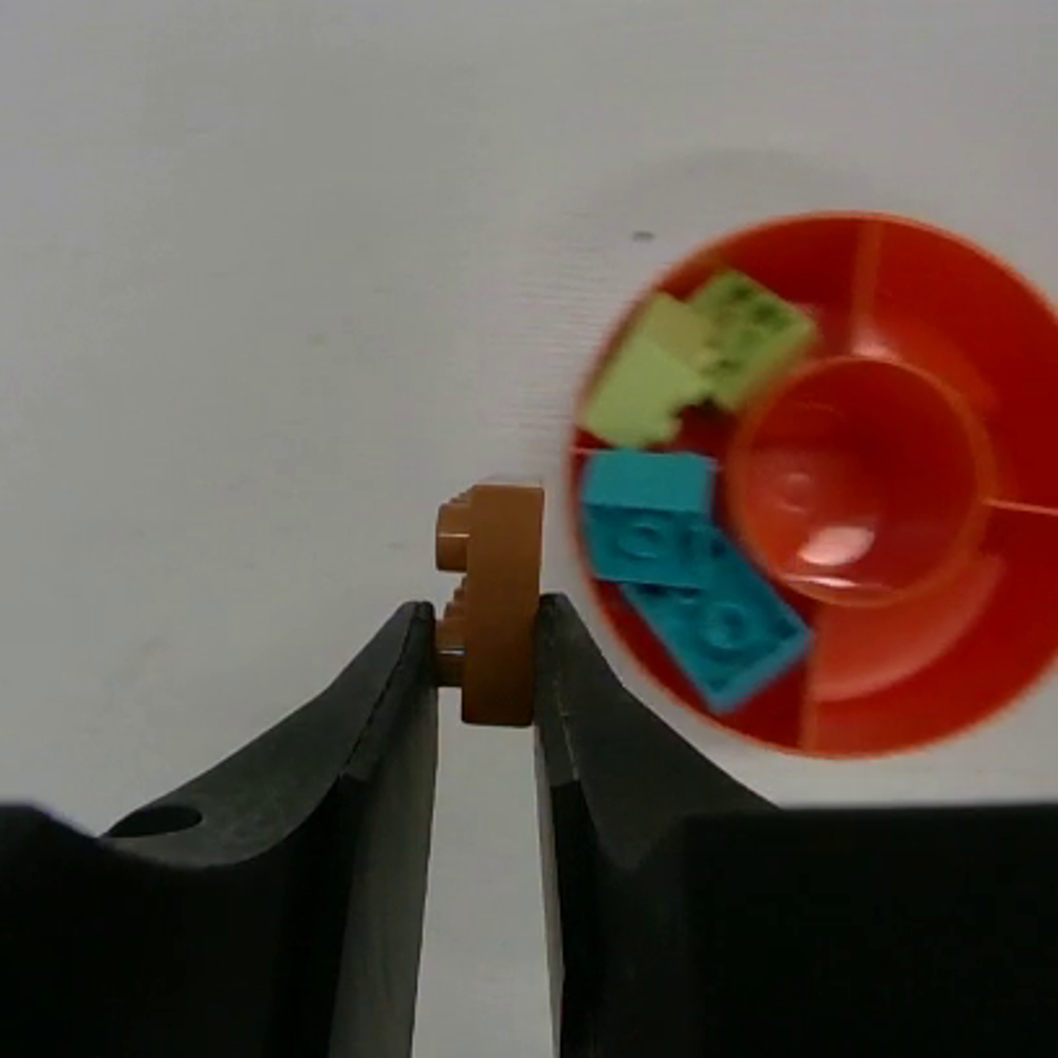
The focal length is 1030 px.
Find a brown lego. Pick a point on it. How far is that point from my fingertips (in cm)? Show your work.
Where the fingertips would meet: at (488, 619), depth ~ 14.9 cm
Brown lego: at (486, 525), depth ~ 13.8 cm
Ahead = object depth - fingertip depth = 13.8 - 14.9 = -1.1 cm
Right of the fingertips ~ 0.0 cm
Down from the fingertips ~ -1.4 cm
Total distance = sqrt(ahead**2 + right**2 + down**2) = sqrt((-1.1)**2 + 0.0**2 + (-1.4)**2) = 1.8 cm
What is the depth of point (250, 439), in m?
0.391
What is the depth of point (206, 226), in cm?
39.6
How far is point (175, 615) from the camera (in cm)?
39.2
